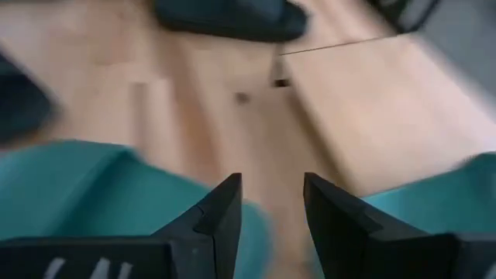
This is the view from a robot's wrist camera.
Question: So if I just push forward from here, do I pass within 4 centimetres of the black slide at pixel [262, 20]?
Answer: Nope.

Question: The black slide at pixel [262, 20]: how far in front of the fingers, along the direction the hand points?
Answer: 314 millimetres forward.

